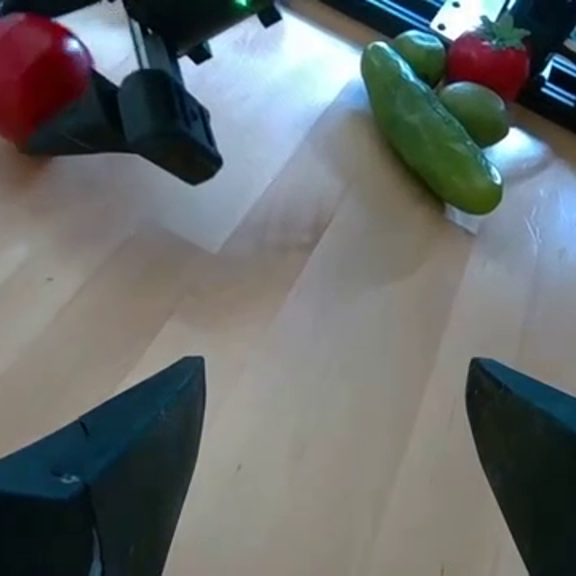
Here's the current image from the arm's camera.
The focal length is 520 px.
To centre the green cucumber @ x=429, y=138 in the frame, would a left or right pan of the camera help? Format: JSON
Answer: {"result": "right"}
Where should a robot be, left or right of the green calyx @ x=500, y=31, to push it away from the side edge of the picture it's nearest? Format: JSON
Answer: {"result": "right"}
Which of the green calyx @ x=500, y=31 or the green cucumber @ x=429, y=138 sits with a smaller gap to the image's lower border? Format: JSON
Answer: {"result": "the green cucumber"}
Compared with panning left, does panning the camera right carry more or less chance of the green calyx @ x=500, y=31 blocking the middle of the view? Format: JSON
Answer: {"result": "more"}
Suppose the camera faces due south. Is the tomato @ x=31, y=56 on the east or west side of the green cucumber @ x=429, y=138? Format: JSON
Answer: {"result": "east"}
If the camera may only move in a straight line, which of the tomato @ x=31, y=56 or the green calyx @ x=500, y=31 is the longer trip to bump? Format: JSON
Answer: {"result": "the green calyx"}
